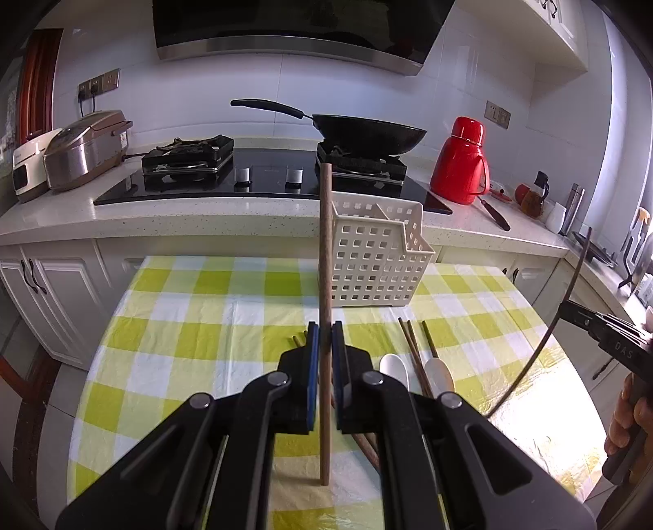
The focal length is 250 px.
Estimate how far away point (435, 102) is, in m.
0.791
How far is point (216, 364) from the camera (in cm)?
26.1
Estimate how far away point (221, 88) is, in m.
0.672
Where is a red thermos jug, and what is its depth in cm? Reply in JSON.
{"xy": [461, 166], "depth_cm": 54.8}
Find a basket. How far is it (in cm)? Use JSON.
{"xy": [382, 255], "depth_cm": 31.8}
